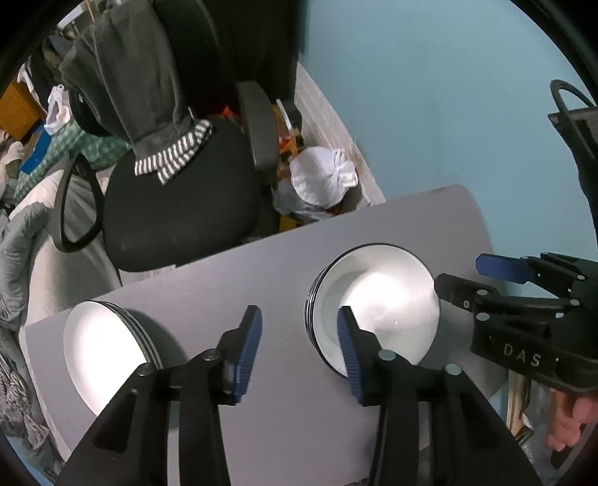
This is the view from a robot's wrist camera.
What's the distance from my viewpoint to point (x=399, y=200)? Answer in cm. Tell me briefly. The camera sees point (x=399, y=200) at a depth of 27.6 cm.
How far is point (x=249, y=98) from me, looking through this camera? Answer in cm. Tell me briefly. Point (x=249, y=98) appears at a camera distance of 36.6 cm.
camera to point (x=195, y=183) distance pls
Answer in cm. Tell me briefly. From where the picture was taken, point (x=195, y=183) is about 49.1 cm away.
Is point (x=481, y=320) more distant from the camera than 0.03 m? yep
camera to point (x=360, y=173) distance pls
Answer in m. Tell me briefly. The depth of point (x=360, y=173) is 0.635 m.
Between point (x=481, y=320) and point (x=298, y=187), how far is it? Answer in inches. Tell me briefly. The vector from point (x=298, y=187) to point (x=481, y=320) has a length of 24.9 in.
